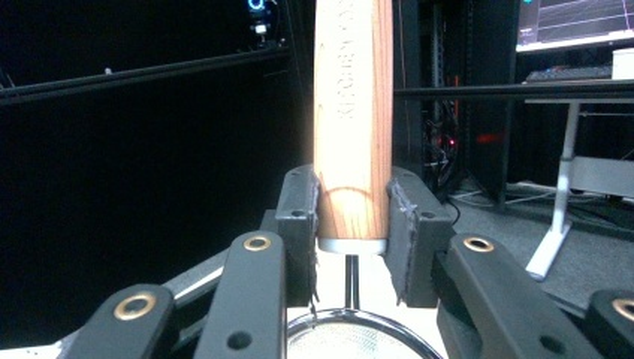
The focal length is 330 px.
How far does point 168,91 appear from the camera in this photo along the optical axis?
43.36 inches

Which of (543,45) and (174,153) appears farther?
(543,45)

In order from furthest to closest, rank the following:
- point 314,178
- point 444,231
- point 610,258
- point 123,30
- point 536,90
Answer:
point 610,258
point 123,30
point 536,90
point 314,178
point 444,231

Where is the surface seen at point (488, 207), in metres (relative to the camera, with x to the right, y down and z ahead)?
(0.929, 0.152, 1.752)

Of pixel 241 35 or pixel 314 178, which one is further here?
pixel 241 35

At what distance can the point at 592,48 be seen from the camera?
1336mm

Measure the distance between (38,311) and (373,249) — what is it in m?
1.266

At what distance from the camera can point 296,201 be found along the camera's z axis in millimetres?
83

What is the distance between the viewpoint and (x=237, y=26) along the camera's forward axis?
4.247ft

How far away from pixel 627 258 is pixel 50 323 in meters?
2.045

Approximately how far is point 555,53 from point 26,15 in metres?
1.898

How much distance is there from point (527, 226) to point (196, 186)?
1500 millimetres

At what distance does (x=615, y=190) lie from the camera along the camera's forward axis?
1258mm

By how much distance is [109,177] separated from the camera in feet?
3.359

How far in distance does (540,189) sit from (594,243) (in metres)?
0.467

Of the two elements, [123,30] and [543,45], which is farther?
[543,45]

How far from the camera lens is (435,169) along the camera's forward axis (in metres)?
1.770

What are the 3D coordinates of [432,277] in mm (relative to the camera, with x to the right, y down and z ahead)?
(28, 23, 77)

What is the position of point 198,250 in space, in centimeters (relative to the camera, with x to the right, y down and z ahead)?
(-46.2, 27.9, 126.7)

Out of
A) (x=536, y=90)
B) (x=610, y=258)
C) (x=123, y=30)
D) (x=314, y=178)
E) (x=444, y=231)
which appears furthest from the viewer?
(x=610, y=258)

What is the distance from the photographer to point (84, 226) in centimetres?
100.0

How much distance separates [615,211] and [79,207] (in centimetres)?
218.0

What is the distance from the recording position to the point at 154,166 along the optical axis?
1.110 m
